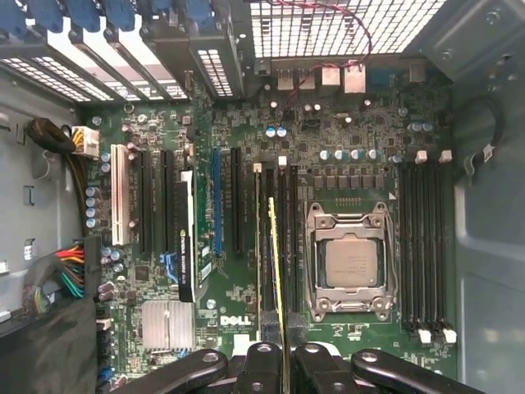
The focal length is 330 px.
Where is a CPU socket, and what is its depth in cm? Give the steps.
Pixel: (350, 263)
Edges: (350, 214), (350, 312)
Size in the image = 312 − 214 = 98 px
Real size ≈ 8.3 cm
Distance = focal length × real size ÷ size in the image = 330 × 8.3 ÷ 98 = 27.9 cm
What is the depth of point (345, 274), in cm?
27.5
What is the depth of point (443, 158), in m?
0.263
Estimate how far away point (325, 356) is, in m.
0.104
